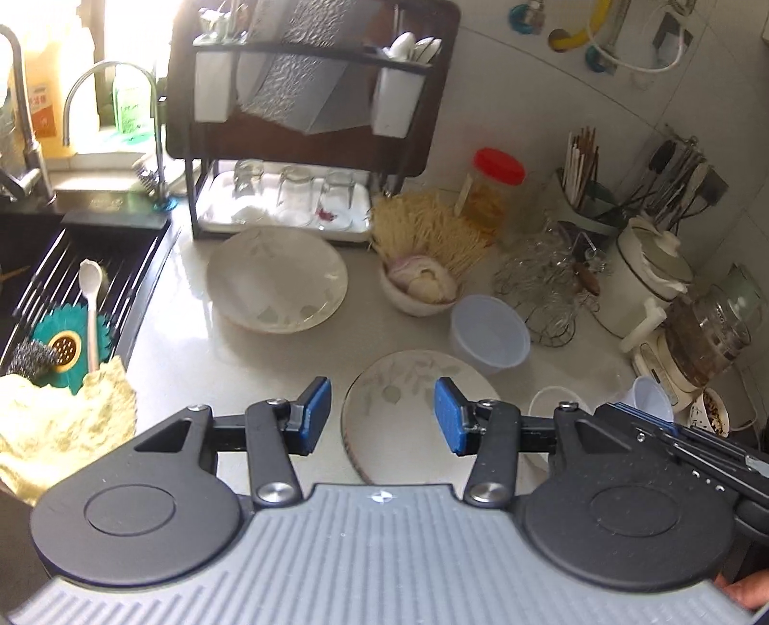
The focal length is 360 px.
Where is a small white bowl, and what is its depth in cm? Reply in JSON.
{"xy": [402, 300], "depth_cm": 44.4}
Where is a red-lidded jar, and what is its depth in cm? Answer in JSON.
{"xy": [487, 196], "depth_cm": 57.5}
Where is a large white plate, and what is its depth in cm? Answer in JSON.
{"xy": [276, 281], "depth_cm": 47.6}
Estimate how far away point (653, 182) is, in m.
0.589
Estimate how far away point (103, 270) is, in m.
0.461
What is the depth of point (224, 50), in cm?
29.1
